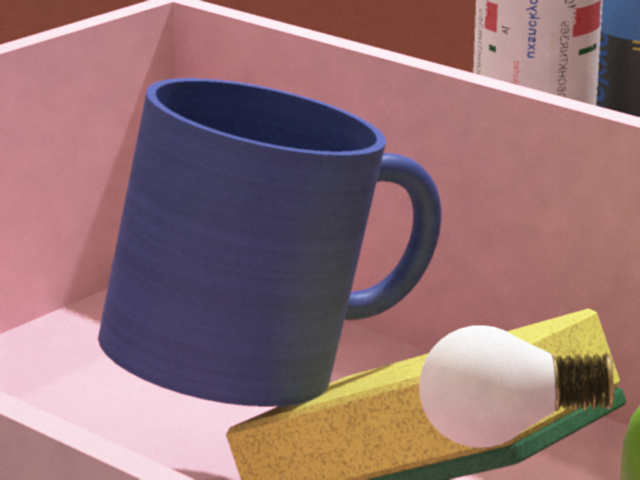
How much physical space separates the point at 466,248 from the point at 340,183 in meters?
0.155

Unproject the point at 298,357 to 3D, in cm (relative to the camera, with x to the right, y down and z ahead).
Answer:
(-0.7, 3.8, 67.5)

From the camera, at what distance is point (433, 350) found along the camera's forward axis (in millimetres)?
606

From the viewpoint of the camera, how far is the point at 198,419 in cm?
77.8

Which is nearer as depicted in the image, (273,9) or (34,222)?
(34,222)

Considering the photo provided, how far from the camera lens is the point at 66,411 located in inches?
30.85

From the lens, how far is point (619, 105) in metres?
0.922

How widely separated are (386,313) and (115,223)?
0.409 feet

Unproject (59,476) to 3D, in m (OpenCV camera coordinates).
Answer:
(-0.065, 0.059, 0.523)

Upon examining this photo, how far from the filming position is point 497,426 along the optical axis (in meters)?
0.595

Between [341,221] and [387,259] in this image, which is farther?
[387,259]

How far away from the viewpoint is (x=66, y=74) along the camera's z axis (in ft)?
2.739

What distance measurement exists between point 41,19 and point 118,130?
9.224ft

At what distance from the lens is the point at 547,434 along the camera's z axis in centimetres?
64.0

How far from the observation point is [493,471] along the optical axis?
0.744m

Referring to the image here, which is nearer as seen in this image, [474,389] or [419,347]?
[474,389]

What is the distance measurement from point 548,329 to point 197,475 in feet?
0.498
